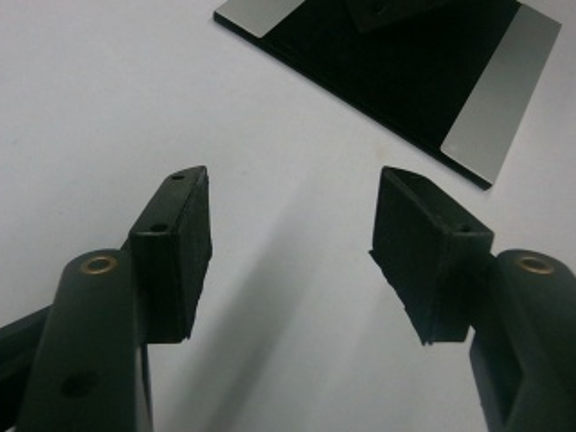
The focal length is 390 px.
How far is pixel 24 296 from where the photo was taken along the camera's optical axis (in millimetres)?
121

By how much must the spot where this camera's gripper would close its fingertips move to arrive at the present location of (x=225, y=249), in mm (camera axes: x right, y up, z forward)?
(-23, -17, 36)

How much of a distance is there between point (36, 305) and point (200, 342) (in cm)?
5.4

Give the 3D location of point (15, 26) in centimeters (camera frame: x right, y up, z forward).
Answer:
(-12.6, 8.8, 17.3)

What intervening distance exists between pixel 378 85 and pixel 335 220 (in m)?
0.084

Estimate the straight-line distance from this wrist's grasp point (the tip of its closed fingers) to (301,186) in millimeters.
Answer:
58

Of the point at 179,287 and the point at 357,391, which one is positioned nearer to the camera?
the point at 179,287

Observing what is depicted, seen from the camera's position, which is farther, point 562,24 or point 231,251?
point 562,24

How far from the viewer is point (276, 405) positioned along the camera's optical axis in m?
0.123

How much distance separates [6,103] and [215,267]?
4.35 inches

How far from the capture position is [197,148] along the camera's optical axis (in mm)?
163

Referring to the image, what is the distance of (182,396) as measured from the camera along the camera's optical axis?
0.386 ft

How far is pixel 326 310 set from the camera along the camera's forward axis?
142 mm

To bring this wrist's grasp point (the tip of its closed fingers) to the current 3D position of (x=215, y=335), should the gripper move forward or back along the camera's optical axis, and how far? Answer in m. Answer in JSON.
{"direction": "forward", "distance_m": 0.021}

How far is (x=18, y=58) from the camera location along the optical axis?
0.542 feet

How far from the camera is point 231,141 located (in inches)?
6.62

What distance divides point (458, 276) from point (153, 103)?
143 millimetres

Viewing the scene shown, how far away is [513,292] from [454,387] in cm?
8.9

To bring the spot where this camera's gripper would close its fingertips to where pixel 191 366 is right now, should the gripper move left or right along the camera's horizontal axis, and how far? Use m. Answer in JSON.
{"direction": "left", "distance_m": 0.030}

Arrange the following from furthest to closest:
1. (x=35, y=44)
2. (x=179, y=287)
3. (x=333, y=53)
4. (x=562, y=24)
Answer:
(x=562, y=24), (x=333, y=53), (x=35, y=44), (x=179, y=287)

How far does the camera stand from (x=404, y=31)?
0.755 ft

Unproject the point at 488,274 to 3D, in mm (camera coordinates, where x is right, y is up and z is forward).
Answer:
(38, -11, 76)

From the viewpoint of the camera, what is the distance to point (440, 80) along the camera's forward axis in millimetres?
216

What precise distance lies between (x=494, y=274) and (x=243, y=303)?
0.085 meters

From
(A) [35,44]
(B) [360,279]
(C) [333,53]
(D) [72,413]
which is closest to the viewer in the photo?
(D) [72,413]

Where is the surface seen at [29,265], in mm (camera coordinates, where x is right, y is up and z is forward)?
(-86, -17, 126)

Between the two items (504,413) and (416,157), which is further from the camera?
(416,157)
